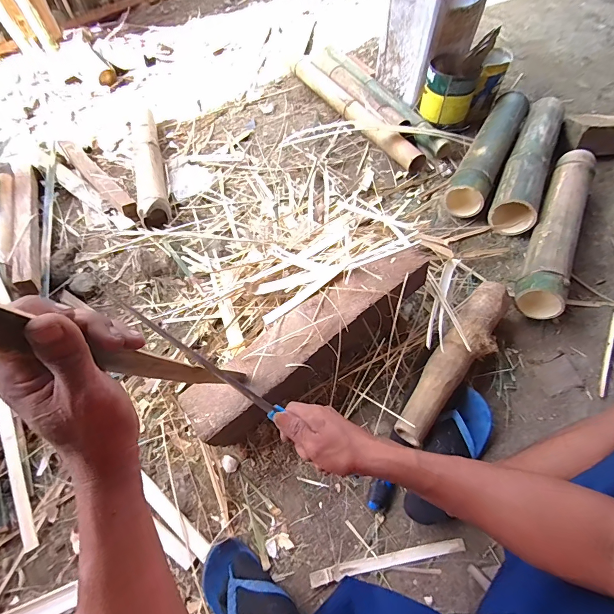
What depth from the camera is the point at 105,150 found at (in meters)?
1.425

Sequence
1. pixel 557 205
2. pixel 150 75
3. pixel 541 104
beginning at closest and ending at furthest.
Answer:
pixel 557 205, pixel 541 104, pixel 150 75

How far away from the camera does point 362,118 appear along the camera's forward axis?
4.381 ft

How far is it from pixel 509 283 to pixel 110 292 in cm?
111.2

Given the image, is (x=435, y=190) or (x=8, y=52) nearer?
(x=435, y=190)

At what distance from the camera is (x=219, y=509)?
27.90 inches

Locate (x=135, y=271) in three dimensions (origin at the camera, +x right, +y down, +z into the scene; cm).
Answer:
(-49.6, -10.1, 103.1)

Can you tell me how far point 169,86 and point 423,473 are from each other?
6.305 ft

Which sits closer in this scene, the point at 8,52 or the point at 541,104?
the point at 541,104

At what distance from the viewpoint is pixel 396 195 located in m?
1.175

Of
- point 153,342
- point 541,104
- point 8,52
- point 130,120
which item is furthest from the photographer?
point 8,52

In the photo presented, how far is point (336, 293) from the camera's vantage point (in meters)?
0.740

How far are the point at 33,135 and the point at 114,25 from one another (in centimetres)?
112.0

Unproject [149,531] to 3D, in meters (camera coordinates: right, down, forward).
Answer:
(-0.107, 0.152, 0.242)

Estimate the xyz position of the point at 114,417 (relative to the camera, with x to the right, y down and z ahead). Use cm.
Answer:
(-12.3, 7.0, 22.8)

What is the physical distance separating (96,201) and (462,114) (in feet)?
4.362

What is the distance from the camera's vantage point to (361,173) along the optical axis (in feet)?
4.210

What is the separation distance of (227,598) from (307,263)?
67.1 cm

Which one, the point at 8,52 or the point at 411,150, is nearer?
the point at 411,150

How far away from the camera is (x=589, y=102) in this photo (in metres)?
1.395

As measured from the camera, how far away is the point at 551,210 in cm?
103.0

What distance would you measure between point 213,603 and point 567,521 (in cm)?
58.8

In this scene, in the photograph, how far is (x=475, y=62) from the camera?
1.194 metres
